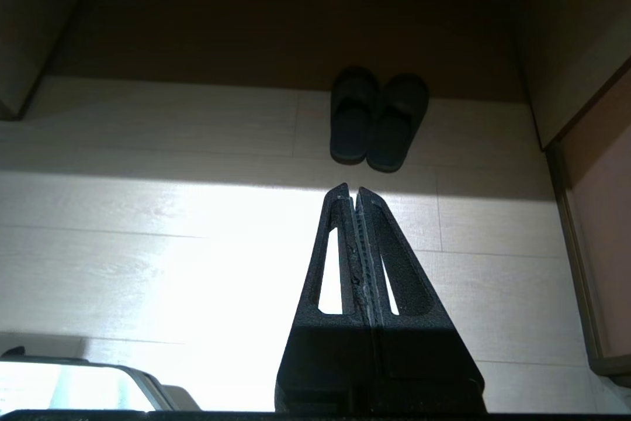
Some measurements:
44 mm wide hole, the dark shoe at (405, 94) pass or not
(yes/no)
no
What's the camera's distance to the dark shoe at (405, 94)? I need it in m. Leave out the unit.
0.827
